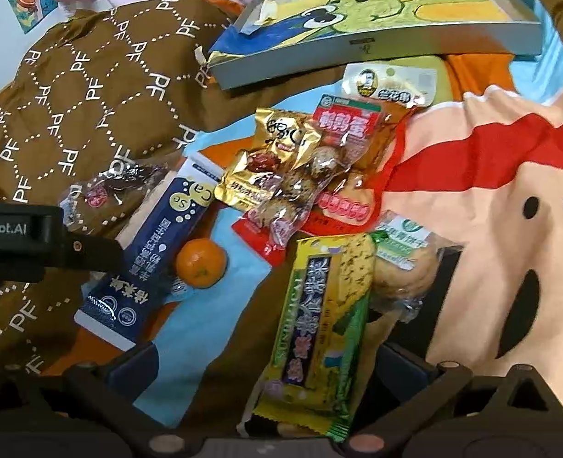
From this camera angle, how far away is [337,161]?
0.250m

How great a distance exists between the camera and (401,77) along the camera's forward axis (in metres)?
0.254

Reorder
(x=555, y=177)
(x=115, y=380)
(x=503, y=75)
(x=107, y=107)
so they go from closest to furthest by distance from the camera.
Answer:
(x=115, y=380) < (x=555, y=177) < (x=503, y=75) < (x=107, y=107)

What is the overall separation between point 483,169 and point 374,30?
0.156 metres

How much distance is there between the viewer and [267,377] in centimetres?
17.1

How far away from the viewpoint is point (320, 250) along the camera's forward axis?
0.627ft

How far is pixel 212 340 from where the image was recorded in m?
0.198

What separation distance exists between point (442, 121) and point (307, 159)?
4.58 inches

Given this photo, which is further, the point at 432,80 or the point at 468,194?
the point at 432,80

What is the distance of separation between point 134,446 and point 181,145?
360 millimetres

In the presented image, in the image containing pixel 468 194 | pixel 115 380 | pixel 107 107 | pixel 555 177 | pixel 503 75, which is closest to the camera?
pixel 115 380

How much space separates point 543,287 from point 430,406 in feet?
0.354

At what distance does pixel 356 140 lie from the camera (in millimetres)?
251

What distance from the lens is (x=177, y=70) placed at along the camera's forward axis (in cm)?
36.2

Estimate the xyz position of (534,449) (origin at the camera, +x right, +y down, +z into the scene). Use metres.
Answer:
(0.049, 0.039, 0.040)

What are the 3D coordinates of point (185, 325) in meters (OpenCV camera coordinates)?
(-0.066, 0.065, 0.220)

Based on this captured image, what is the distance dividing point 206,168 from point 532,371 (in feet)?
0.884

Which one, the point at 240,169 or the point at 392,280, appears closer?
the point at 392,280

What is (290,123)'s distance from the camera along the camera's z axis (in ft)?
0.915

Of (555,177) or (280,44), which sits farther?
(280,44)

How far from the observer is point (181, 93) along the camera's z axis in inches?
14.42

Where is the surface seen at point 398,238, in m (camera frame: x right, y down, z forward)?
(0.068, 0.005, 0.190)

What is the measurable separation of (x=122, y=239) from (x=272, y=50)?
223 millimetres
